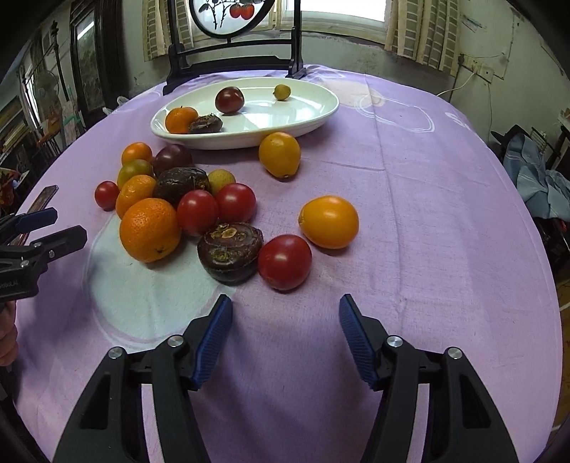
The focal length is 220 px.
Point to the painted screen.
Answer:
(233, 17)

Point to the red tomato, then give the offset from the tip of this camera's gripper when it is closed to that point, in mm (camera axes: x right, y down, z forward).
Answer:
[284, 261], offset (-2, -26, -15)

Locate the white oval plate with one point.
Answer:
(249, 137)

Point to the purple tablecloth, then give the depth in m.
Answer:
(409,213), 0.168 m

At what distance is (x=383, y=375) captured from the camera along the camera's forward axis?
0.195ft

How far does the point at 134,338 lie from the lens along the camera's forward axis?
0.106m

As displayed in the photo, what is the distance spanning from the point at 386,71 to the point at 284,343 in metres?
1.179

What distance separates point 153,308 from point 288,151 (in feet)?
0.518

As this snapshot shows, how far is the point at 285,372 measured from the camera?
102 millimetres

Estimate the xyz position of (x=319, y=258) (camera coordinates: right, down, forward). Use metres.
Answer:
(0.022, 0.011, 0.144)

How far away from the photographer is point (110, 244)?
0.148m

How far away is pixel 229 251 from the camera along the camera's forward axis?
0.398 ft

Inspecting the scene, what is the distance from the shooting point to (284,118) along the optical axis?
257 mm

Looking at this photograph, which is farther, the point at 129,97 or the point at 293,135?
the point at 129,97

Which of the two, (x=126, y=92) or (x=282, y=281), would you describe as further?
(x=126, y=92)

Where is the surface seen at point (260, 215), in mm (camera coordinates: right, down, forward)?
(-20, -20, 166)

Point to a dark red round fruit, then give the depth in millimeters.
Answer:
(229, 99), 250 millimeters

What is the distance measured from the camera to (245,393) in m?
0.094

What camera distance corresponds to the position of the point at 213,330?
0.086m

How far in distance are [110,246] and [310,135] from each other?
0.243m

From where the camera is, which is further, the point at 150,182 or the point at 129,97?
the point at 129,97

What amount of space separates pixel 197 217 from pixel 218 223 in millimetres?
18
